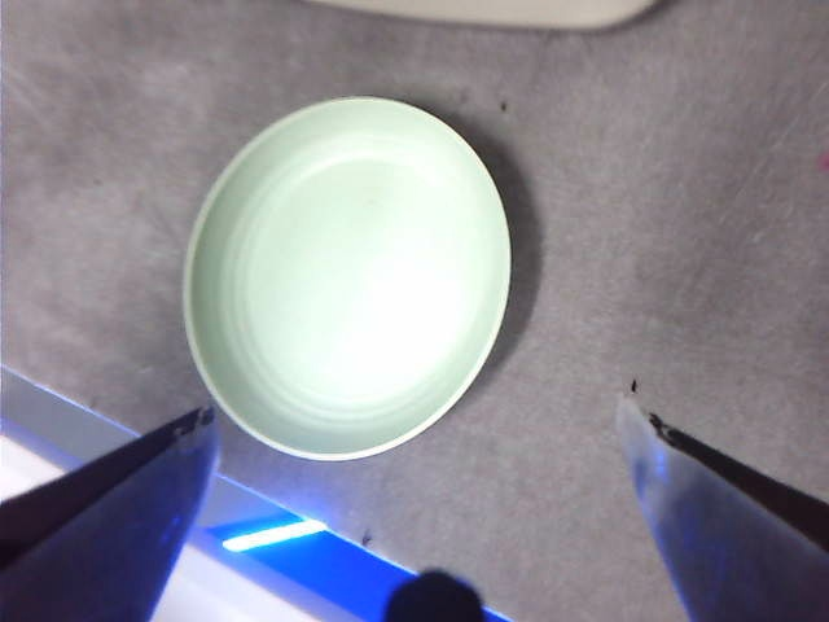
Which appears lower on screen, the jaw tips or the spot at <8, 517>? The spot at <8, 517>.
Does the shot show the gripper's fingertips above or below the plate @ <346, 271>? Below.
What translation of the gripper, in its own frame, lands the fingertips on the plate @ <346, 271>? Left: 4.4 centimeters, then down: 2.8 centimeters, then forward: 20.3 centimeters.
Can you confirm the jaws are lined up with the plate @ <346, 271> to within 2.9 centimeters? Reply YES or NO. NO.
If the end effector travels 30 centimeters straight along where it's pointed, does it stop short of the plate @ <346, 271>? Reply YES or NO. NO.
